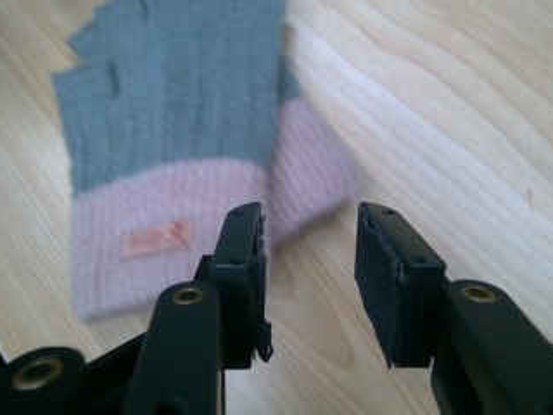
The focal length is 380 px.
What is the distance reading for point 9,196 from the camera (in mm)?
186

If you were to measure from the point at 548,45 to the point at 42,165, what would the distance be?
0.809 ft

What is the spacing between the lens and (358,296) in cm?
15.6

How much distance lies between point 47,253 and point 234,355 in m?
0.14

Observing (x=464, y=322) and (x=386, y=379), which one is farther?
(x=386, y=379)

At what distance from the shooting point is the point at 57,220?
180 millimetres

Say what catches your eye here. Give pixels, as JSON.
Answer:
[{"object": "gloves", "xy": [171, 111]}]

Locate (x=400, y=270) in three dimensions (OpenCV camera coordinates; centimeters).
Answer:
(2.4, 1.2, 7.1)

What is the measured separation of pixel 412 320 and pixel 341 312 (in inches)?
3.41

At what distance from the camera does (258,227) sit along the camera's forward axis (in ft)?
0.30

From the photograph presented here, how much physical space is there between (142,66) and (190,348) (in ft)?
0.52

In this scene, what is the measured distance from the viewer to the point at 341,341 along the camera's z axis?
15.3 centimetres

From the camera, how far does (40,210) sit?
0.18 meters

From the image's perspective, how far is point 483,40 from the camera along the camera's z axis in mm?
172

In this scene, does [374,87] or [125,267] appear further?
[374,87]

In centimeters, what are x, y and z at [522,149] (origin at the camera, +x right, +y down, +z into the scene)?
(10.6, -2.5, 16.0)

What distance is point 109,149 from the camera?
0.16 metres

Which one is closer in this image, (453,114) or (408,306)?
(408,306)
